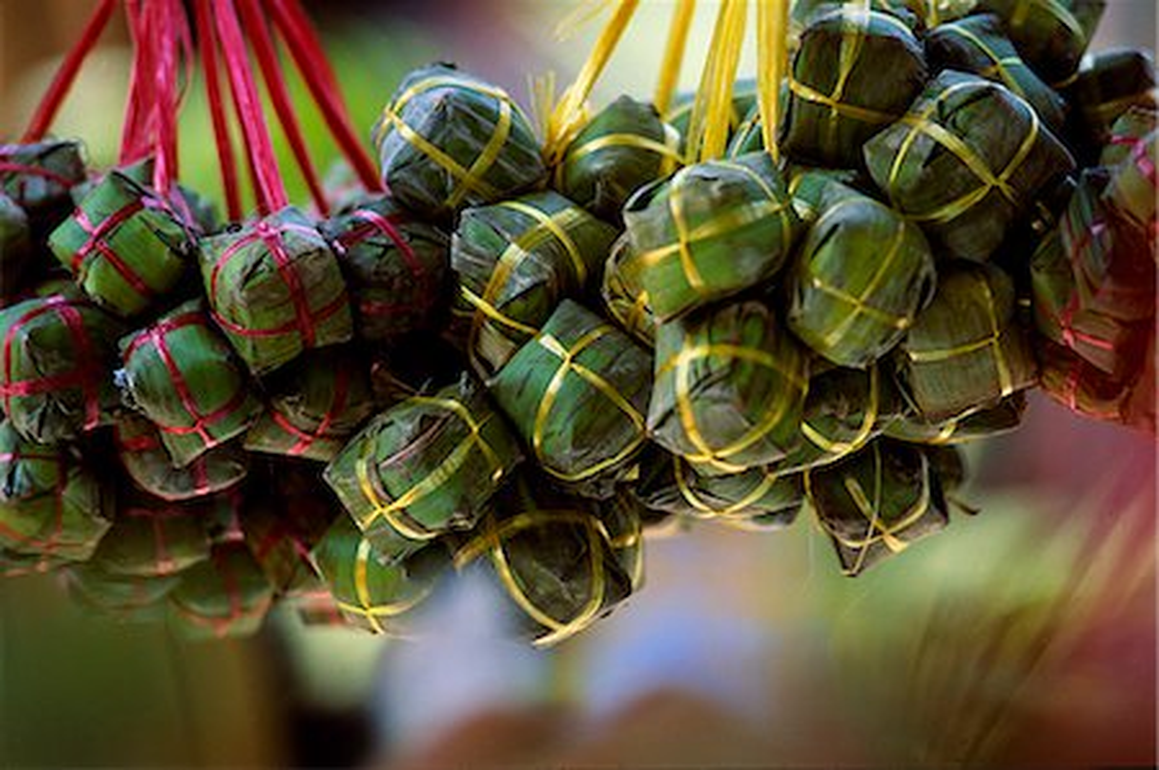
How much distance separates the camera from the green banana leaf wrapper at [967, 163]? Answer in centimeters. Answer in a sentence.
The distance between the lens and the green banana leaf wrapper at [967, 163] is 53 cm.

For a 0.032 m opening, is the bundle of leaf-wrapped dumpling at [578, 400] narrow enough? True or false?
False.

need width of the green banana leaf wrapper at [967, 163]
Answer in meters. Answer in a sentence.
The breadth of the green banana leaf wrapper at [967, 163] is about 0.05 m.

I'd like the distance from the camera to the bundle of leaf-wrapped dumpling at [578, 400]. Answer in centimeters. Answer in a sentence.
Seen from the camera, the bundle of leaf-wrapped dumpling at [578, 400] lies at a depth of 55 cm.

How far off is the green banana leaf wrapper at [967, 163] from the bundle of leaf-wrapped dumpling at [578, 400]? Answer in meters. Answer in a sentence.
A string stretched from the bundle of leaf-wrapped dumpling at [578, 400] to the green banana leaf wrapper at [967, 163] would measure 0.12 m.

